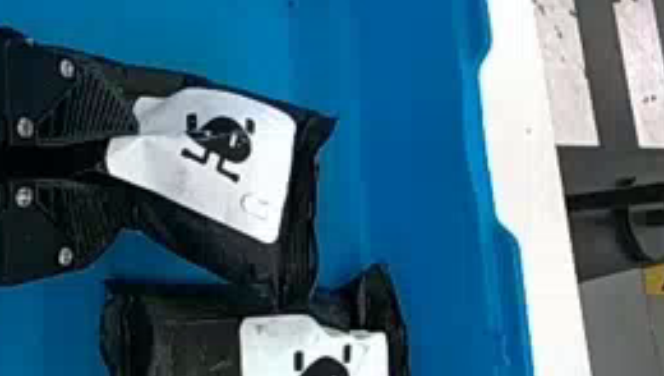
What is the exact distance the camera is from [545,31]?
6.031 ft

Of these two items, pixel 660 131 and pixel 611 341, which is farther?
pixel 660 131

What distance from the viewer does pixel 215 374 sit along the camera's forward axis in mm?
196

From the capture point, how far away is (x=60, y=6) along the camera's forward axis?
20.1 cm

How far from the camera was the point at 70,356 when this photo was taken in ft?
0.619

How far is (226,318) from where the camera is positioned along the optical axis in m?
0.201

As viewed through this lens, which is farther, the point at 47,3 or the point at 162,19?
the point at 162,19

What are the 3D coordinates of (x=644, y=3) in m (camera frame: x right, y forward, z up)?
(1.309, 2.333, 0.773)

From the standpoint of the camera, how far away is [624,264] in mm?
1929

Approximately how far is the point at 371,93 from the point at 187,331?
150mm

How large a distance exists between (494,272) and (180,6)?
177 millimetres

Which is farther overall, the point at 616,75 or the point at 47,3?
the point at 616,75

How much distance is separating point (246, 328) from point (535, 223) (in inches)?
9.28

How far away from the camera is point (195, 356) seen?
19.3 cm

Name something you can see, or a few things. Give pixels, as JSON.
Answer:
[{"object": "black packet", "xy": [300, 198]}]

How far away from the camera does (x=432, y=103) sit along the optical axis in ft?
0.861

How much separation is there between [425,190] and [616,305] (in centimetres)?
186.5

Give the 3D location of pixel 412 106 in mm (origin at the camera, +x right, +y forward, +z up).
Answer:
(39, 269, 40)
